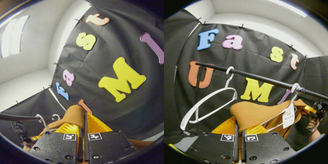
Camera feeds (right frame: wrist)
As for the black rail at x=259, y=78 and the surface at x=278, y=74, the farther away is the surface at x=278, y=74.
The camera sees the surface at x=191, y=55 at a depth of 542 mm.
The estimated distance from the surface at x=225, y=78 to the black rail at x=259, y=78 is 481 mm.
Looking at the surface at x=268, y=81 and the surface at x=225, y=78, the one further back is the surface at x=225, y=78.
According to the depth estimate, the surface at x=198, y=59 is 570 mm from the camera.
